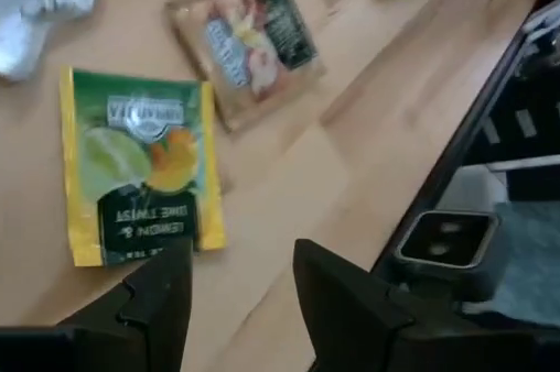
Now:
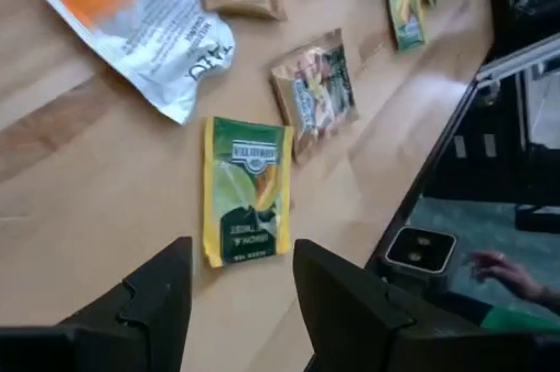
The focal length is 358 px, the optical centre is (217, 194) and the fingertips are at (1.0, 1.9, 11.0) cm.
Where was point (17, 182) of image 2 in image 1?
out of view
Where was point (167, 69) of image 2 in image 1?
out of view
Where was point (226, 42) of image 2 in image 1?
out of view
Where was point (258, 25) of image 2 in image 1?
out of view
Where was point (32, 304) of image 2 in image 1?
out of view
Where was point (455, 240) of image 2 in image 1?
[497, 223]
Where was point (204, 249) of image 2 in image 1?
[69, 242]
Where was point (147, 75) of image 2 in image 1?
out of view
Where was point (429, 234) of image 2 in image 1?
[458, 218]
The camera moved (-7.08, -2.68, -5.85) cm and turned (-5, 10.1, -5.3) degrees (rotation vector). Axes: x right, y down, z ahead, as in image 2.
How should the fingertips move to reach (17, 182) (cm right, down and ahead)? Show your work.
Match in image 1: out of view, so can't triangulate
Estimated depth: about 12.5 cm
Right of the camera = (x - centre x) * depth / focal length = (17 - 217) * 12.5 / 358 = -7.0 cm
Down from the camera = (y - centre y) * depth / focal length = (182 - 194) * 12.5 / 358 = -0.4 cm
From the fingertips = (right, down, depth) - fingertips = (-7.0, -0.4, 12.5) - (1.0, 1.9, 11.0) = (-8.0, -2.3, 1.5) cm
If I closed now, would that point be between the fingertips? no
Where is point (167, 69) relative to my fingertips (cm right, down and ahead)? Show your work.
Match in image 1: out of view, so can't triangulate
Estimated depth: about 15.5 cm
Right of the camera = (x - centre x) * depth / focal length = (167 - 217) * 15.5 / 358 = -2.2 cm
Down from the camera = (y - centre y) * depth / focal length = (69 - 194) * 15.5 / 358 = -5.4 cm
From the fingertips = (right, down, depth) - fingertips = (-2.2, -5.4, 15.5) - (1.0, 1.9, 11.0) = (-3.2, -7.3, 4.5) cm
If I closed now, would that point be between the fingertips? no
